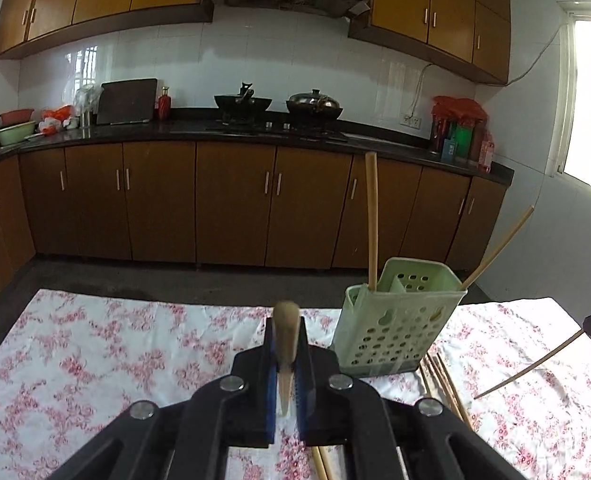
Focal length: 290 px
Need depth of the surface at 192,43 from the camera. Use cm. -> The surface at 192,43 sits about 146.2 centimetres away.
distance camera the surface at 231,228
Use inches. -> About 57.6 inches from the camera.
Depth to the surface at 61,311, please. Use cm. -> I'd say 33.0 centimetres.
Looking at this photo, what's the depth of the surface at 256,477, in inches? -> About 8.0 inches from the camera.
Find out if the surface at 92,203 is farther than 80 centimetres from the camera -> yes
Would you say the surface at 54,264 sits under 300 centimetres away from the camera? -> yes
